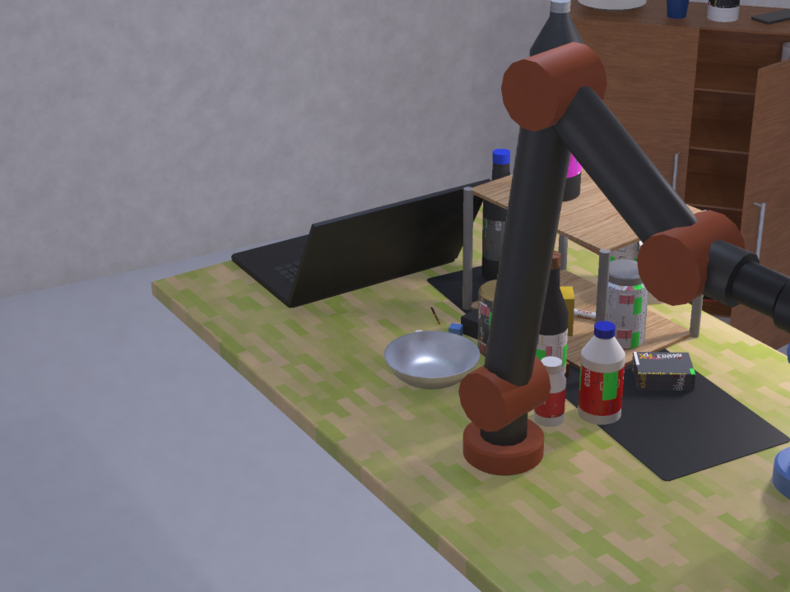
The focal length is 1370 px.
**From the camera's point of view, is point x=727, y=304 or the box at pixel x=663, y=371 farther away?
A) point x=727, y=304
B) the box at pixel x=663, y=371**
B

**From the camera's point of view, is point x=643, y=274 or the jar at pixel x=627, y=303 farther away?
A) the jar at pixel x=627, y=303
B) point x=643, y=274**
A

**From the camera's point of view, is point x=21, y=235 or the bottle at pixel x=601, y=376 farther away?
A) the bottle at pixel x=601, y=376
B) point x=21, y=235**
B

**From the camera's point of view, is point x=606, y=285 or point x=491, y=276 farther away?
A) point x=606, y=285
B) point x=491, y=276**
B

**What's the distance to point x=486, y=122 from the camera position?
A) 5.01 meters
B) 7.11 meters**
A

